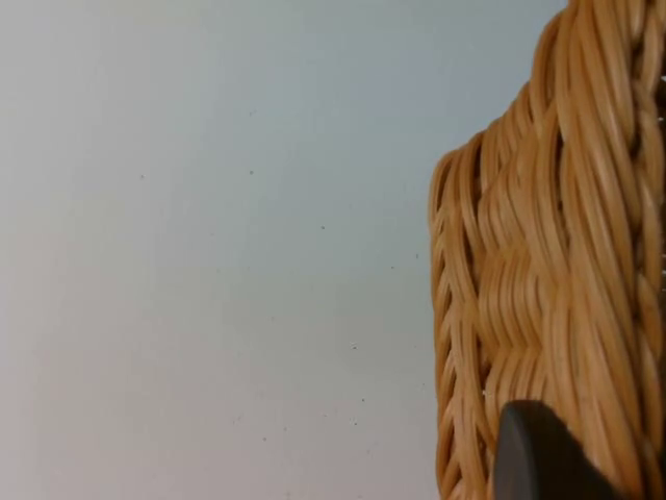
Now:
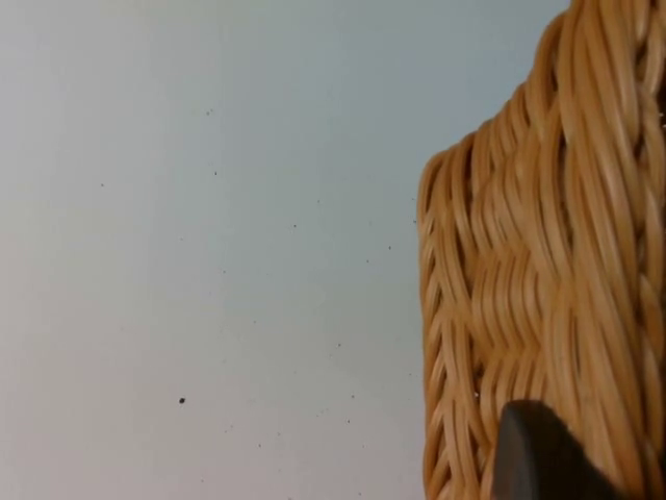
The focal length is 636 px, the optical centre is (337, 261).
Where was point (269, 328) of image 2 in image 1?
[287, 328]
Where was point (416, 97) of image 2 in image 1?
[461, 111]
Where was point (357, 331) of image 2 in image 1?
[375, 339]
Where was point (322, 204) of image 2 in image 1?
[354, 211]
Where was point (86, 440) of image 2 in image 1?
[103, 418]
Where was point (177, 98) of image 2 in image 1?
[224, 100]
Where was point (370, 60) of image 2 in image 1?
[418, 72]
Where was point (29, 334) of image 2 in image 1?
[62, 314]
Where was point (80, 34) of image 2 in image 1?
[139, 35]
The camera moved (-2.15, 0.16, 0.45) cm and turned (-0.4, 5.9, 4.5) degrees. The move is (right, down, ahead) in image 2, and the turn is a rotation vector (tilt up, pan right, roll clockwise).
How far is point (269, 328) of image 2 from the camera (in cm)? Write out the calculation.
Same point in image 1: (287, 328)
Lens distortion: small
Corrected for the turn = (287, 328) rotated by (0.4, -5.9, -4.5) degrees = (226, 331)
Shift in x = 226 - 269 = -43 px
Pixels from centre = 226 - 337 = -111 px
Depth = (focal length × move right - pixels from centre × move ahead) / shift = (636 × (-2.15) - (-111) × 0.45) / (-43) = (-1367.4 - (-49.95)) / (-43) = -1317.45 / (-43) = 30.6 cm
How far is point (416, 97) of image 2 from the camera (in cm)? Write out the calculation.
Same point in image 1: (461, 111)
Lens distortion: small
Corrected for the turn = (461, 111) rotated by (0.4, -5.9, -4.5) degrees = (382, 102)
Shift in x = 382 - 416 = -34 px
Pixels from centre = 382 - 337 = 45 px
Depth = (focal length × move right - pixels from centre × move ahead) / shift = (636 × (-2.15) - 45 × 0.45) / (-34) = (-1367.4 - 20.25) / (-34) = -1387.65 / (-34) = 40.8 cm
